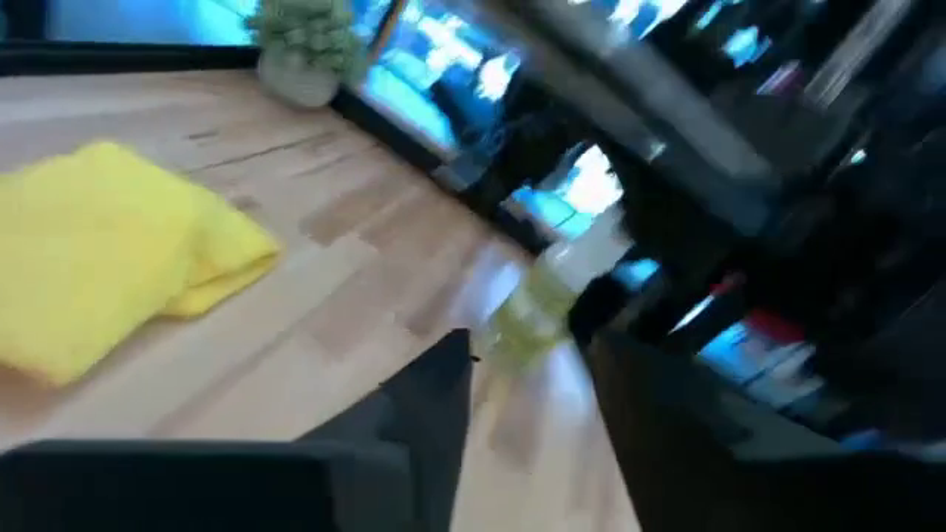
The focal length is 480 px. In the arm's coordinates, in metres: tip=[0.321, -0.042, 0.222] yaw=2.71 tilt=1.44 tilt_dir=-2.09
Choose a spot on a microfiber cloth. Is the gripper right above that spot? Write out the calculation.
Microfiber cloth: at (129, 249)
Spot straight below the gripper: below the picture
Error right in the picture ≈ -0.151 m
Error up in the picture ≈ 0.169 m
Picture right, in the arm's axes = (cos(yaw), sin(yaw)) = (cos(2.71), sin(2.71)) = (-0.908, 0.418)
Picture up, in the arm's axes = (-sin(yaw), cos(yaw)) = (-0.418, -0.908)
Move = error right × picture right + error up × picture up = -0.151 × (-0.908, 0.418) + 0.169 × (-0.418, -0.908) = (0.066, -0.217) m
New position = tip + move = (0.321, -0.042) + (0.066, -0.217) = (0.387, -0.259) m
Distance to move = √(0.066² + (-0.217)²) = 0.227 m
Lined up (within 0.02 m)? 0.227 ≥ 0.02, so no
